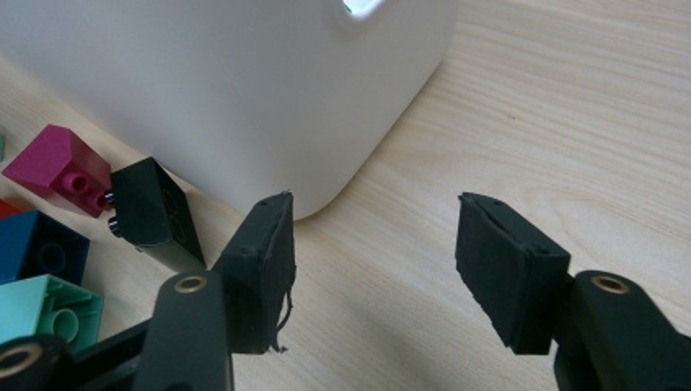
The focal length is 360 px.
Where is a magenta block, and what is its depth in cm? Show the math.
Position in the image: (59, 166)
Endpoints: (48, 201), (83, 142)
Size in the image = sqrt((83 - 48)^2 + (201 - 142)^2) = 69 px
True size ≈ 3.2 cm
Distance from the camera = focal length * true size / size in the image = 360 * 3.2 / 69 = 16.7 cm
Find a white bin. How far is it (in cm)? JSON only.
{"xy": [255, 90], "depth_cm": 9.4}
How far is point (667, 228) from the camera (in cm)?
15.1
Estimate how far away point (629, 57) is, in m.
0.205
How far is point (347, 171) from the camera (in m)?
0.157
